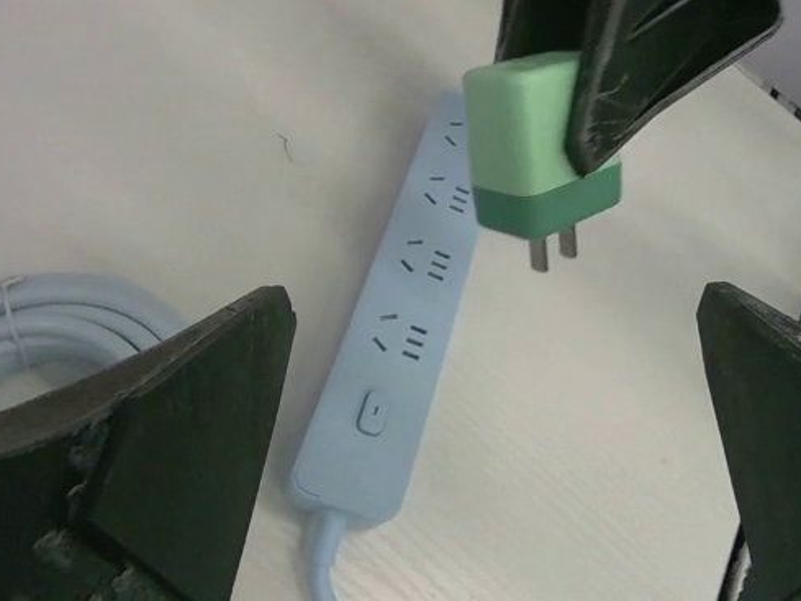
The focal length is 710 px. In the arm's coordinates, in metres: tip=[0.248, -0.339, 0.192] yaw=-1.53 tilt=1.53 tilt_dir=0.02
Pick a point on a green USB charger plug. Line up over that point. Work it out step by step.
Green USB charger plug: at (538, 143)
Going straight down, the gripper lands at: (325, 488)
Offset right in the image ~ 0.012 m
Offset up in the image ~ 0.048 m
Image right, in the arm's axes = (cos(yaw), sin(yaw)) = (cos(-1.53), sin(-1.53)) = (0.041, -0.999)
Image up, in the arm's axes = (-sin(yaw), cos(yaw)) = (0.999, 0.041)
Move = offset right * image right + offset up * image up = 0.012 * (0.041, -0.999) + 0.048 * (0.999, 0.041) = (0.048, -0.010) m
Goal = tip + move = (0.248, -0.339) + (0.048, -0.010) = (0.296, -0.349) m
Distance to move = sqrt(0.048**2 + (-0.010)**2) = 0.049 m
Lined up already (within 0.02 m)? 0.049 >= 0.02, so no
